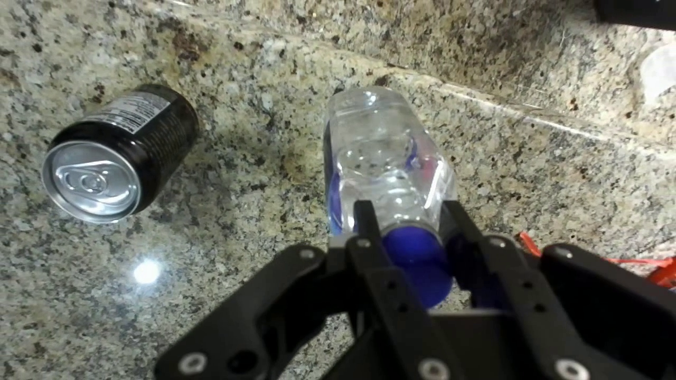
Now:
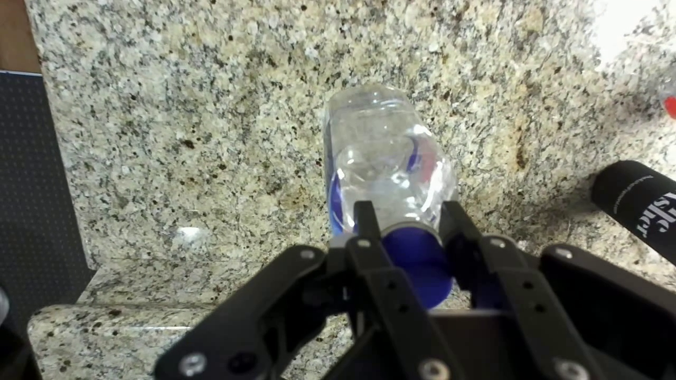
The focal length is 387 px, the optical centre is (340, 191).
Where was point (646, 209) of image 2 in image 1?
out of view
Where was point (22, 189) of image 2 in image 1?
out of view
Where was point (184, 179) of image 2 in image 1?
out of view
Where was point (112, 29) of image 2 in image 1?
out of view
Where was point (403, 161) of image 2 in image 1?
moved
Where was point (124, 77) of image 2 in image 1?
out of view
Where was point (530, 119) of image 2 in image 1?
out of view
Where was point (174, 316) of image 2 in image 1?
out of view
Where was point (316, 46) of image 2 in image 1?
out of view
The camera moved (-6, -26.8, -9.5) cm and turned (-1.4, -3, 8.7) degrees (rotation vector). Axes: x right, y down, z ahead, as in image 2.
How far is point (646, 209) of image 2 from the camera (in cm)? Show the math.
Match in image 1: out of view, so can't triangulate
Estimated depth ~ 41.4 cm
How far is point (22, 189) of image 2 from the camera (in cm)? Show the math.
Match in image 1: out of view, so can't triangulate
Estimated depth ~ 133.6 cm
